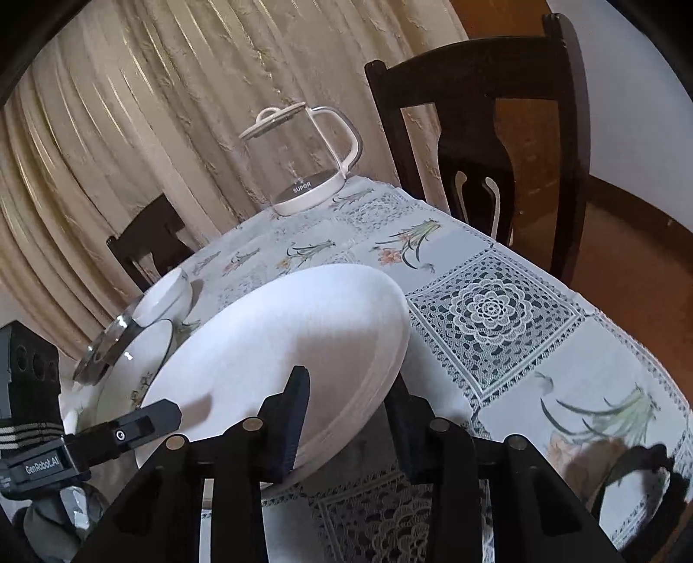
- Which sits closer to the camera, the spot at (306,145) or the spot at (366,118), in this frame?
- The spot at (306,145)
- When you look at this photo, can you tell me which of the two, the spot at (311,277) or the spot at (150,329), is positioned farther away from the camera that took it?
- The spot at (150,329)
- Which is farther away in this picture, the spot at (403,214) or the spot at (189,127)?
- The spot at (189,127)
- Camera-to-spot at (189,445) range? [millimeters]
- 64 mm
